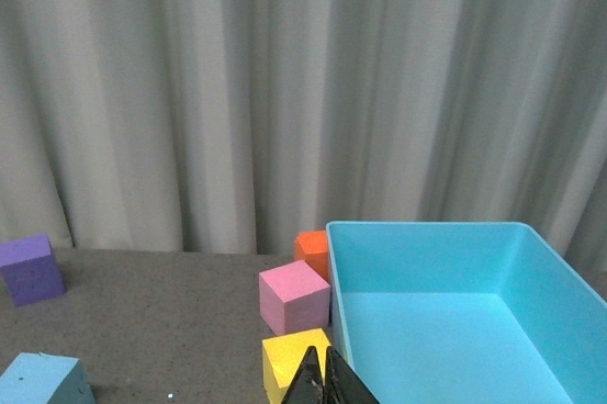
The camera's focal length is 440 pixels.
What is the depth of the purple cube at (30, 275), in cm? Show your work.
True span ≈ 8.0 cm
Endpoints: (18, 239), (38, 299)
Apparent span = √((38 − 18)² + (299 − 239)²) = 63 px
Depth = focal length × true span / apparent span = 440 × 8.0 / 63 = 55.9 cm
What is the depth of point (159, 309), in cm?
53.7
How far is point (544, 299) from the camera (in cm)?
46.1
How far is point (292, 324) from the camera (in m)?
0.469
